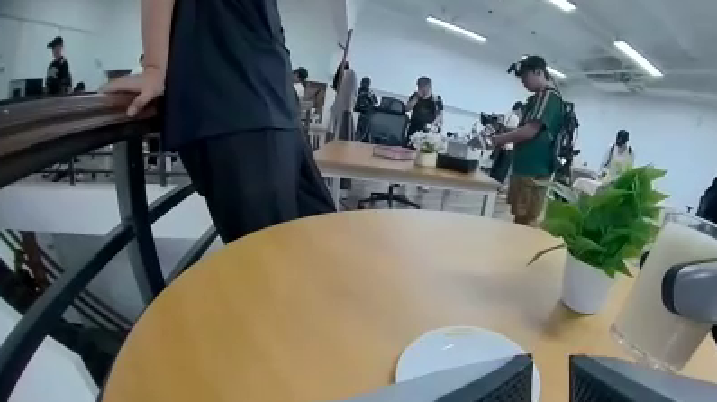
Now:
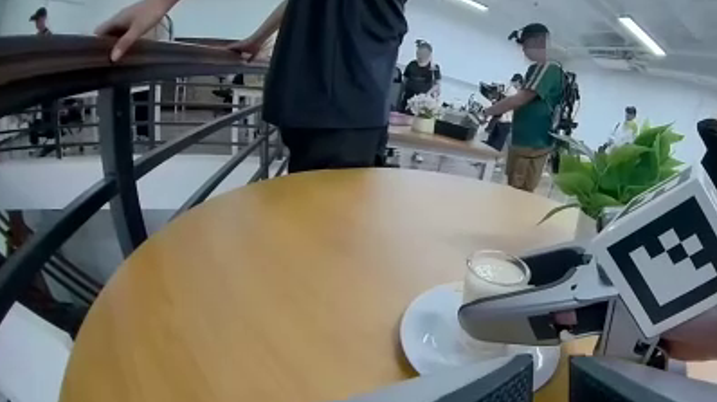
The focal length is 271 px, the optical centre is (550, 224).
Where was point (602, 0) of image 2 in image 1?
[597, 26]
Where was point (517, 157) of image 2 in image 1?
[521, 186]
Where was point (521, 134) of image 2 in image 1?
[523, 163]
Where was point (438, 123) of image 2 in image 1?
[440, 157]
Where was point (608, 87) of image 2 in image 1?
[607, 110]
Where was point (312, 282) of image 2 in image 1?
[321, 325]
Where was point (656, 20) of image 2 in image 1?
[651, 42]
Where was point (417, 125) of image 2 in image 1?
[419, 160]
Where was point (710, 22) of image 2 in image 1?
[703, 40]
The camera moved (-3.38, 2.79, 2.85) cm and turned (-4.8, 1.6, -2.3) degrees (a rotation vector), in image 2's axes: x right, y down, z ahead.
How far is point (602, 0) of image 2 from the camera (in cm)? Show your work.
In image 1: (597, 26)
Lens distortion: too large to triangulate
Estimated depth ≈ 374.2 cm
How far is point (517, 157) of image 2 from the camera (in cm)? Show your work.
In image 1: (521, 186)
Lens distortion: small
Without the rotation = (521, 186) rotated by (4.8, -1.6, 2.3) degrees = (515, 161)
Parallax in y = 161 − 157 = 4 px, too small to triangulate
Estimated depth ≈ 202.9 cm
